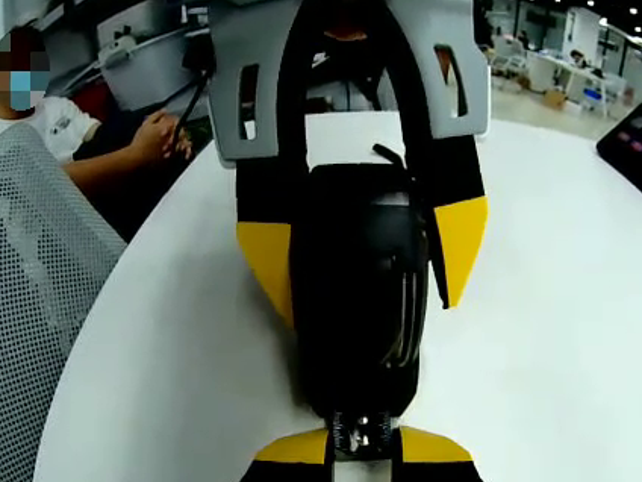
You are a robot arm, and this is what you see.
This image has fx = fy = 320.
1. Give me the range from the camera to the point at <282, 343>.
16.7 cm.
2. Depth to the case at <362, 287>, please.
9.3 cm.
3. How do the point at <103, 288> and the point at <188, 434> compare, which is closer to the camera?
The point at <188, 434>.
